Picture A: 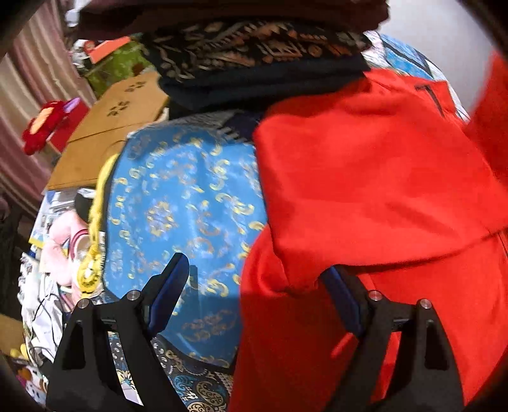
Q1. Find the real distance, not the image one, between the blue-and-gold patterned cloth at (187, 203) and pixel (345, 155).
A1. 5.1 inches or so.

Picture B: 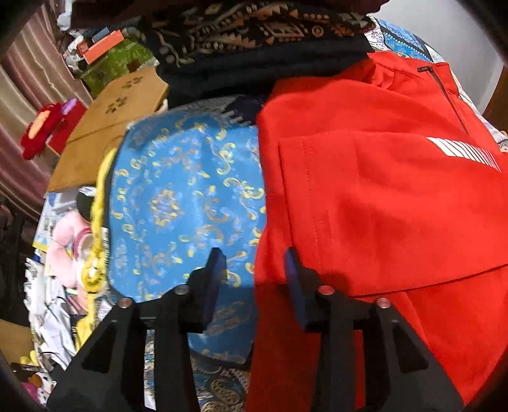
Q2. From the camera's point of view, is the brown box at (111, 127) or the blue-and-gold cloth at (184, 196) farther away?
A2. The more distant is the brown box.

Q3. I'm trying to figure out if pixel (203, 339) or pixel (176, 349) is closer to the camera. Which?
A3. Pixel (176, 349) sits closer.

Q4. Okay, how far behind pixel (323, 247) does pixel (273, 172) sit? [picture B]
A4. Roughly 0.9 inches.

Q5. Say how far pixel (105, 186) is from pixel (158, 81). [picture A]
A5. The distance is about 5.3 inches.

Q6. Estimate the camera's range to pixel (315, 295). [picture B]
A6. Pixel (315, 295) sits about 2.9 inches away.

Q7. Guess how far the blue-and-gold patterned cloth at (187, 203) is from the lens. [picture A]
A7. Estimated at 5.8 inches.

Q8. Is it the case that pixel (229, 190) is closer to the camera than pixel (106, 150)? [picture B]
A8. yes

